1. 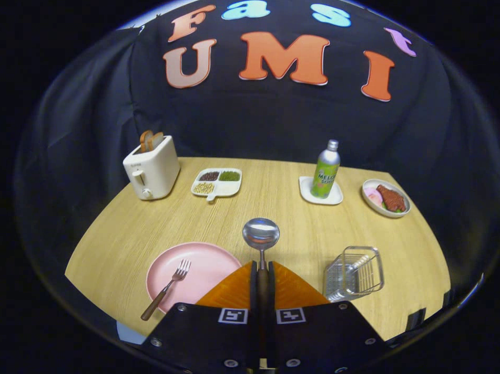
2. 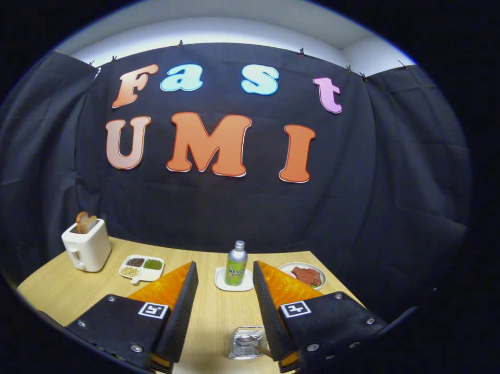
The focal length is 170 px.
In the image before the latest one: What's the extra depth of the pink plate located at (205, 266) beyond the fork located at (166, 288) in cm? 6.9
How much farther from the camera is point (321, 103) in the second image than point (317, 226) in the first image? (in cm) 32.3
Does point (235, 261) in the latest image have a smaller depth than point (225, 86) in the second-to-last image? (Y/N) Y
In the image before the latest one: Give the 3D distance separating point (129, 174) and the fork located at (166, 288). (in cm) 38.1
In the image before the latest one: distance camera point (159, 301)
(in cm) 20.4
